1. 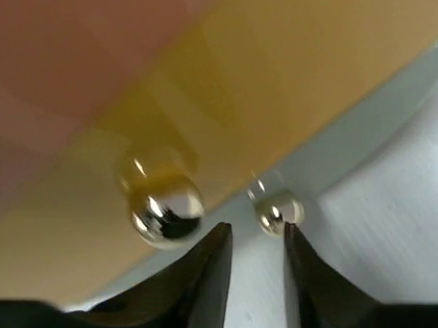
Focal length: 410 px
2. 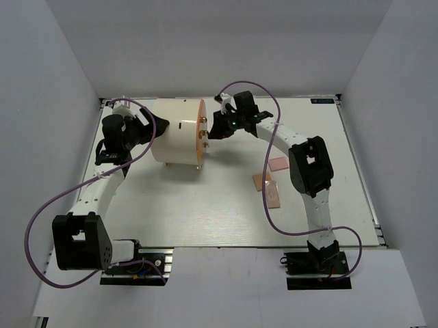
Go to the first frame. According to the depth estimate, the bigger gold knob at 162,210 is 12.0 centimeters from the camera.
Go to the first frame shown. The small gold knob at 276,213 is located 4.5 centimeters from the end effector's fingertips.
